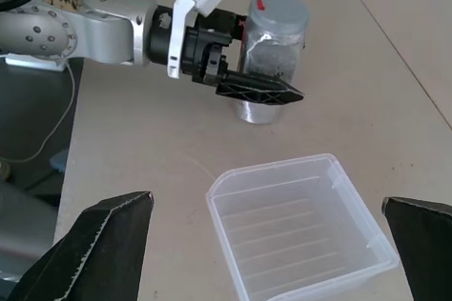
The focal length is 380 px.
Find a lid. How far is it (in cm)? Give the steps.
Position in the image: (280, 13)
Endpoints: (249, 14), (308, 14)
Size in the image = 308 - 249 = 59 px
True size ≈ 4.9 cm
Depth = focal length * true size / size in the image = 380 * 4.9 / 59 = 31.6 cm
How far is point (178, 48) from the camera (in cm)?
30.5
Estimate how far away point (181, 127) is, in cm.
35.5
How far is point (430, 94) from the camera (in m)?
0.458
